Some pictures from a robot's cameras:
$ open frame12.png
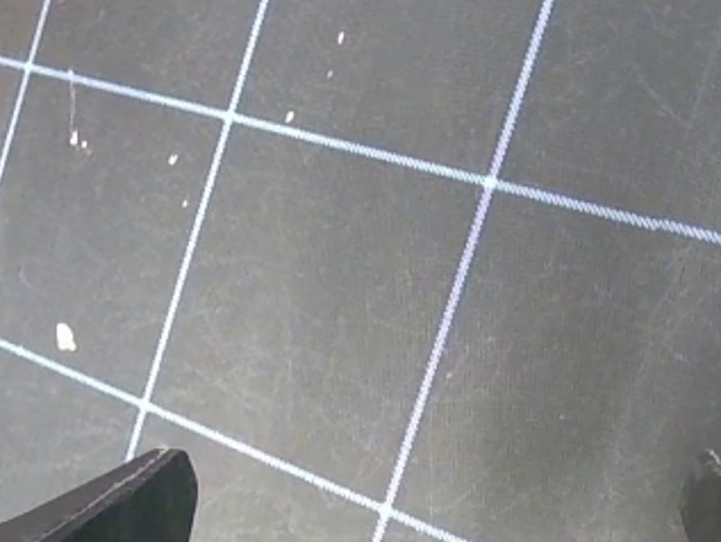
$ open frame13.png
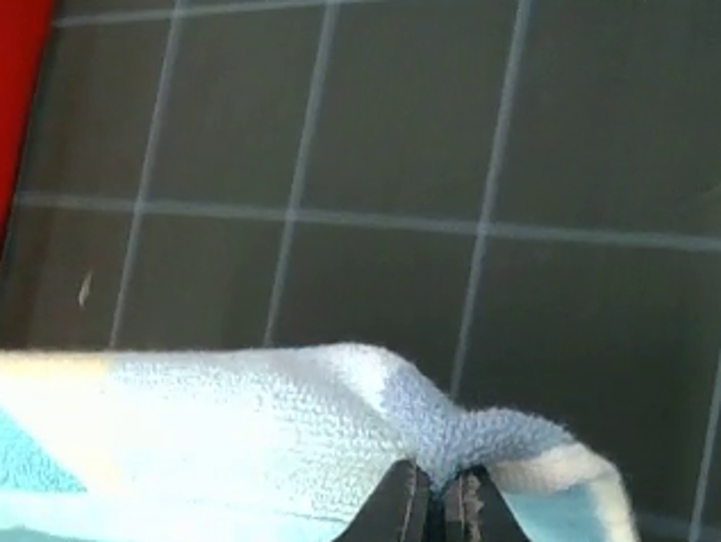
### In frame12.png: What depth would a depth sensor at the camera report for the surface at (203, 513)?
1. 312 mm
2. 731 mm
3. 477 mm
1

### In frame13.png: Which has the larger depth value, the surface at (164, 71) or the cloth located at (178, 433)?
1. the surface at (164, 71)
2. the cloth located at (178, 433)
1

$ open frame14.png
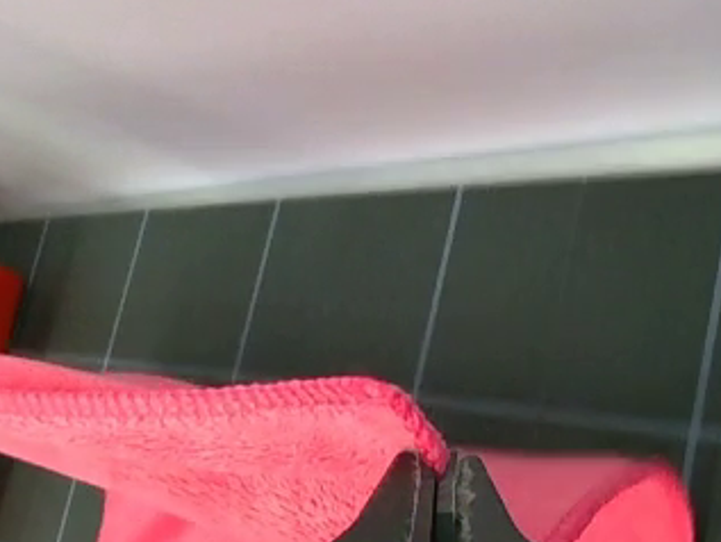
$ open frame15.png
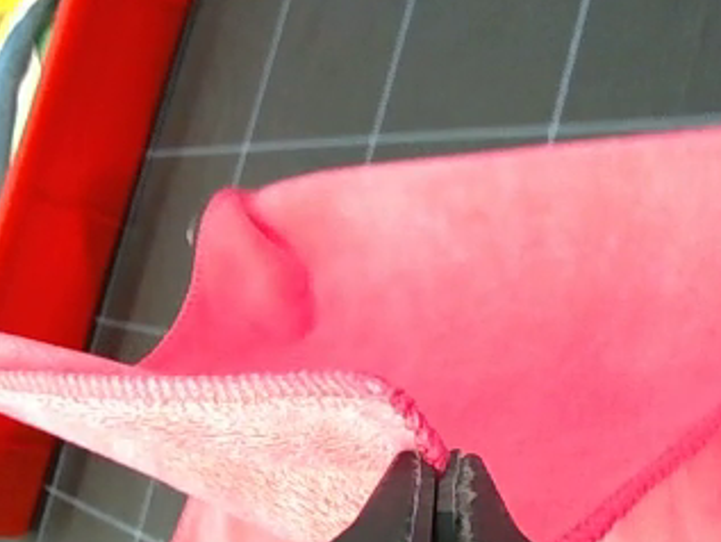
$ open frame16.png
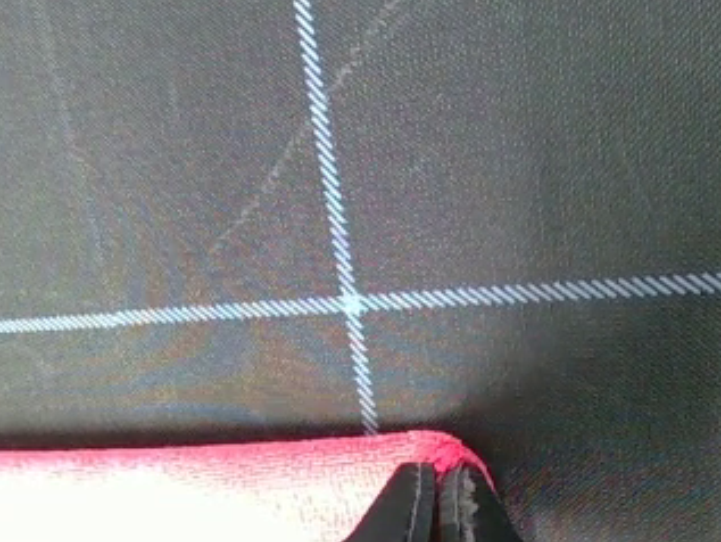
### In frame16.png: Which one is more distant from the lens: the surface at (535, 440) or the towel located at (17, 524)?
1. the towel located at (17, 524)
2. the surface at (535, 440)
1

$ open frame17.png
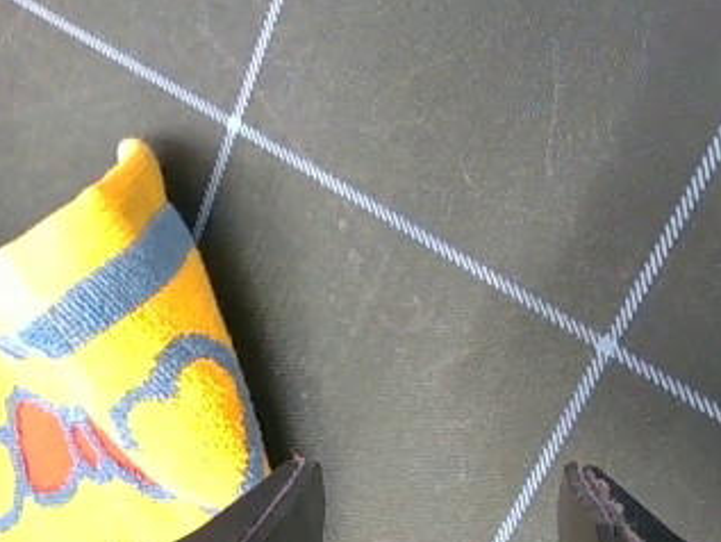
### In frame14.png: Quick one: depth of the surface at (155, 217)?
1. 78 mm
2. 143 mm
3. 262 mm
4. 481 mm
4

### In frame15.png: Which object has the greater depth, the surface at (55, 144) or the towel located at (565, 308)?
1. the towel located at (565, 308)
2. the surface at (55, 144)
2

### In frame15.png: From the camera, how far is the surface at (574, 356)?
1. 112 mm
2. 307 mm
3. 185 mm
2

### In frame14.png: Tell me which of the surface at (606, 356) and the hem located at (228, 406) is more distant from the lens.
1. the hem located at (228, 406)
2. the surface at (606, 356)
2

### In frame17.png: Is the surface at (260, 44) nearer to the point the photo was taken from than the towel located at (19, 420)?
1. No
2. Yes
2

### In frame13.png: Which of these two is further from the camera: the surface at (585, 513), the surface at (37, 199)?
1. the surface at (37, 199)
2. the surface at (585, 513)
1

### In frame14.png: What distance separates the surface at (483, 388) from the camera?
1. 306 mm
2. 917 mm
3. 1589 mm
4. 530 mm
1

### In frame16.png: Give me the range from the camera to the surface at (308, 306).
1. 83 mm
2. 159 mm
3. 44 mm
2

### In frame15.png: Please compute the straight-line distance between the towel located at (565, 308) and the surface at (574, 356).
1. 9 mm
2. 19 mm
2

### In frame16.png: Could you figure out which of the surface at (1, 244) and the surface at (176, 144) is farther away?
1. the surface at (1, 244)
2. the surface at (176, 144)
1

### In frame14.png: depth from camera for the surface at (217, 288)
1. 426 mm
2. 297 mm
1

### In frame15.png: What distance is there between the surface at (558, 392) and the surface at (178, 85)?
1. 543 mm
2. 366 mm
2

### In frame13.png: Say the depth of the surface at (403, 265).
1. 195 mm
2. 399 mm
2

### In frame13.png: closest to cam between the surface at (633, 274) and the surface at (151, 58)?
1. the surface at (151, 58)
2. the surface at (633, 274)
2

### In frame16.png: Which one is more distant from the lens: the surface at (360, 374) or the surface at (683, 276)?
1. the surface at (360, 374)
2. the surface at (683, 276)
1

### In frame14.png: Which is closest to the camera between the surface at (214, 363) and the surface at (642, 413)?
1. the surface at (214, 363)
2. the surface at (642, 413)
2

